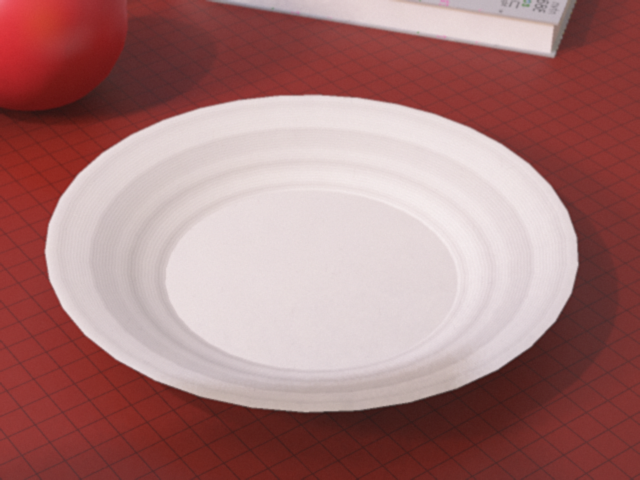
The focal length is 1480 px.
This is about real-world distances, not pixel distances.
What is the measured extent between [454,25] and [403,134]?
10.7cm

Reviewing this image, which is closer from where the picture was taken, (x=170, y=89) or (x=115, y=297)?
(x=115, y=297)

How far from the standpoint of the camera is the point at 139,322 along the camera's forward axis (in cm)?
45.5

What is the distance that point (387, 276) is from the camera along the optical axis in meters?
0.49

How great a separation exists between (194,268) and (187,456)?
84 mm

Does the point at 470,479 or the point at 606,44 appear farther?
the point at 606,44

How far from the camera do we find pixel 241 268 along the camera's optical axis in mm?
490

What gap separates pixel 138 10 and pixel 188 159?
0.14m

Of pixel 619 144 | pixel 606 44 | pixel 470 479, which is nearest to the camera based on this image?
pixel 470 479

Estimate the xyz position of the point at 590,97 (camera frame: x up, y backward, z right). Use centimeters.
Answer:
(5.7, -59.1, 10.8)

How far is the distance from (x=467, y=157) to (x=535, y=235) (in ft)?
0.16

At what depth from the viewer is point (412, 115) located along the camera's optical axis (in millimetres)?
538

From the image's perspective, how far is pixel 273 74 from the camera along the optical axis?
60.1 centimetres

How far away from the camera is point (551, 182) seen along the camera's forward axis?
1.776 feet

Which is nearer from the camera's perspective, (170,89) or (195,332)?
(195,332)

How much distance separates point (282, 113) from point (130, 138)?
2.27 inches

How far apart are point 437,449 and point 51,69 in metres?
0.21

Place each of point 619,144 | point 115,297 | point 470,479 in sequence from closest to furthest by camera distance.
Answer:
point 470,479
point 115,297
point 619,144

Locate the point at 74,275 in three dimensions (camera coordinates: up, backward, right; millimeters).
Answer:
(-11, -462, -77)

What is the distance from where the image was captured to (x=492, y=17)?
2.021 ft

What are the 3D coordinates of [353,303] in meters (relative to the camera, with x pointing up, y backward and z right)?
(-0.020, -0.476, 0.011)

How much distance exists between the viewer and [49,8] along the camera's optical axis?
1.744 feet

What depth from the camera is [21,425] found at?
17.09 inches
